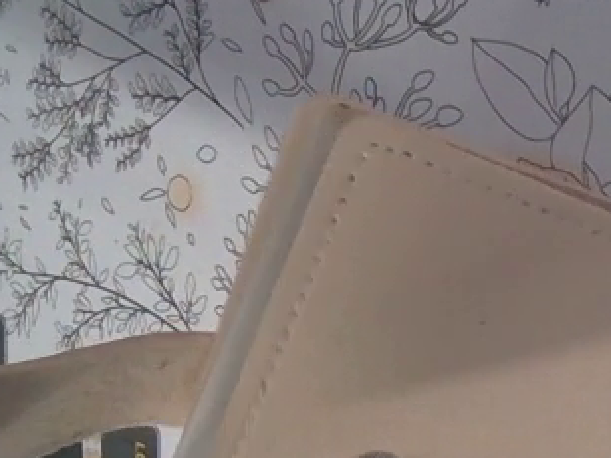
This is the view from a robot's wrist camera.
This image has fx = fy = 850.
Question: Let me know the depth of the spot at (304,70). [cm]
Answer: about 19.8 centimetres

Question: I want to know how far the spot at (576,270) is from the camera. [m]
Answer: about 0.124 metres

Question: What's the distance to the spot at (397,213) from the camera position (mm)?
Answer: about 118 millimetres

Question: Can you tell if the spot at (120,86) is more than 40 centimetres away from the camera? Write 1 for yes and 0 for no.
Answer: 0

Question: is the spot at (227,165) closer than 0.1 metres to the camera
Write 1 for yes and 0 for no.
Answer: 0

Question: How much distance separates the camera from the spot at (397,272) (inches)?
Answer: about 4.8 inches

